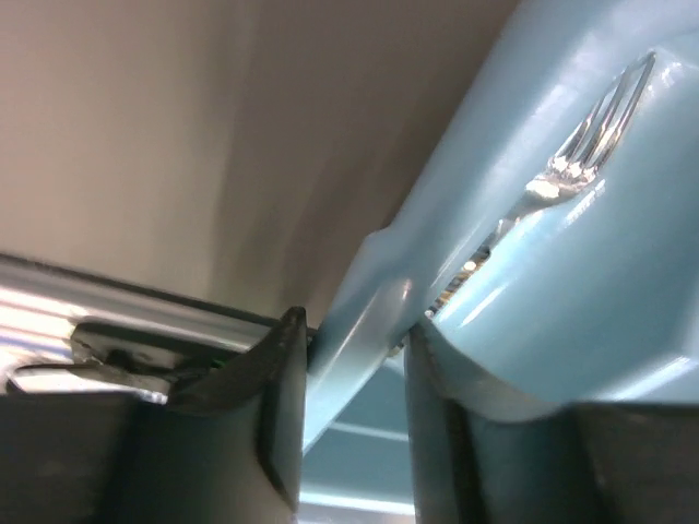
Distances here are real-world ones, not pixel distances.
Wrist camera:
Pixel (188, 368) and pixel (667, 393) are 0.274m apart.
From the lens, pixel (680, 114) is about 0.162m away.
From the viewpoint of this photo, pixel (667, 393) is 0.173m away.
